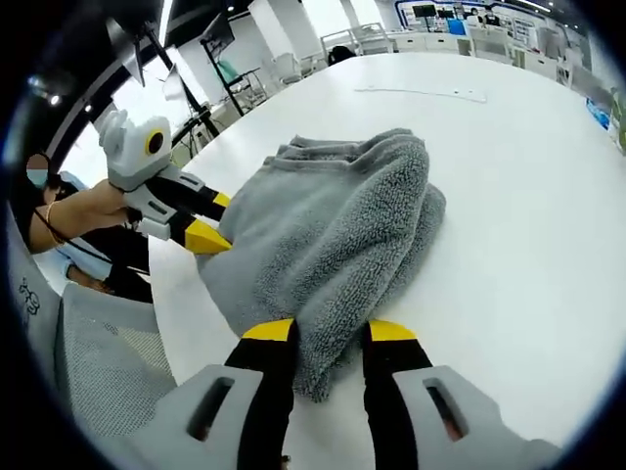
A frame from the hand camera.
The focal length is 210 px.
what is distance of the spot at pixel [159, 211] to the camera 15.7 cm
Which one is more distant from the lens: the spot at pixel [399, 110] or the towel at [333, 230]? The spot at pixel [399, 110]
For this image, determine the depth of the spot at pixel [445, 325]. 10.3 cm
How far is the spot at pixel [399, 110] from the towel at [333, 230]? 27.3 cm
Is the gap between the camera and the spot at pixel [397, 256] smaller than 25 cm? Yes
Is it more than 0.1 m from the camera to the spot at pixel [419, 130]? Yes
